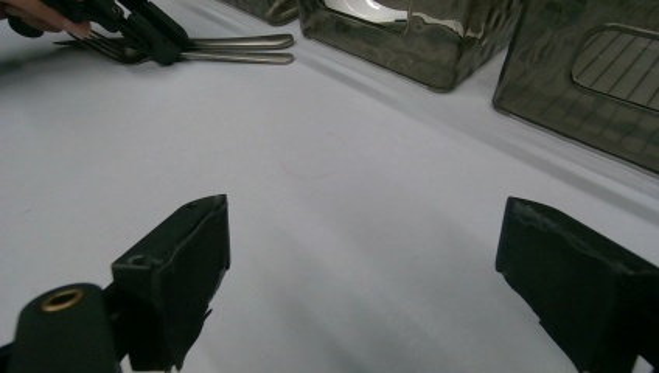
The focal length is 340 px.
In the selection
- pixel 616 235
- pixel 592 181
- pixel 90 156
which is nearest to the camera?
pixel 616 235

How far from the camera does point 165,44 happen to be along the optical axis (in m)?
0.270

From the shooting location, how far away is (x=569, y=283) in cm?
7.0

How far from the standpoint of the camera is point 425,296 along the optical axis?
136 millimetres

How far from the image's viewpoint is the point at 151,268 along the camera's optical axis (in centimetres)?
6.0

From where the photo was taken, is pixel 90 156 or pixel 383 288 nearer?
pixel 383 288

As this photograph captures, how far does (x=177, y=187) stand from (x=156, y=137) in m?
0.054

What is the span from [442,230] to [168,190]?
0.147m

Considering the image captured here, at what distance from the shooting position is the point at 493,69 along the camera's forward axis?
237 millimetres

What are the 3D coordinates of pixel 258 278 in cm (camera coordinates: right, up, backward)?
(-3.1, -4.1, -14.8)

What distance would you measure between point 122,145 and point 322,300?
0.172m

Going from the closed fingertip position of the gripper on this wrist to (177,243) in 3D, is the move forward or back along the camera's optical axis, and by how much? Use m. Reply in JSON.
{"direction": "back", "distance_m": 0.044}

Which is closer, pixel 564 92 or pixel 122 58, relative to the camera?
pixel 564 92

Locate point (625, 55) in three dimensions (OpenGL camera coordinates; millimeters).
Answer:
(206, 91, -233)

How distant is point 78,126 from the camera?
238 mm

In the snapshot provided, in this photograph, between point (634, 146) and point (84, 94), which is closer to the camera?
point (634, 146)

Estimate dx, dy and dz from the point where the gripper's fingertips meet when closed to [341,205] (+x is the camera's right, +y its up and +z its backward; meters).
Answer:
(-0.003, -0.003, -0.058)

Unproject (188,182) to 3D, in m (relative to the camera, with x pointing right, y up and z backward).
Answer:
(-0.080, 0.002, -0.192)

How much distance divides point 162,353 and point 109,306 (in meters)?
0.013

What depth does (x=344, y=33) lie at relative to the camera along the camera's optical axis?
0.257 m

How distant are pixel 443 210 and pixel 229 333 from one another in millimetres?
110

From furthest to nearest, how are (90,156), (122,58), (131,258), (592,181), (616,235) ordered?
(122,58)
(90,156)
(592,181)
(616,235)
(131,258)

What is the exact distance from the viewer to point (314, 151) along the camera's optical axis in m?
0.199

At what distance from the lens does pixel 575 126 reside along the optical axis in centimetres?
17.9

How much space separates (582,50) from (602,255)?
0.473 feet

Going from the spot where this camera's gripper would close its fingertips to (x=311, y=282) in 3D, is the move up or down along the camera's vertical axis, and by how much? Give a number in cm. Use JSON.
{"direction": "down", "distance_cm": 3.5}

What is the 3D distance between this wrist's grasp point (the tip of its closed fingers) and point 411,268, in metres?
0.051
